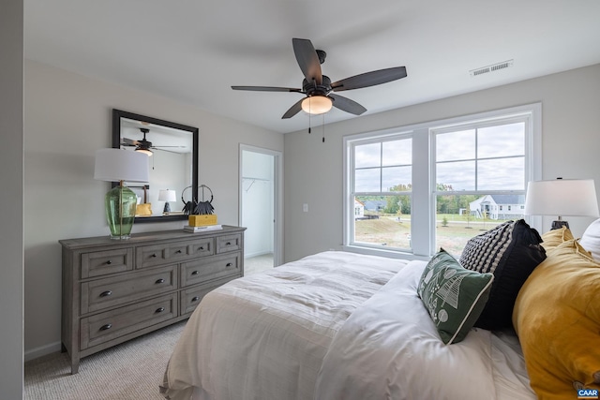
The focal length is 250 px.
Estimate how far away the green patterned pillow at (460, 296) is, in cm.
97.4
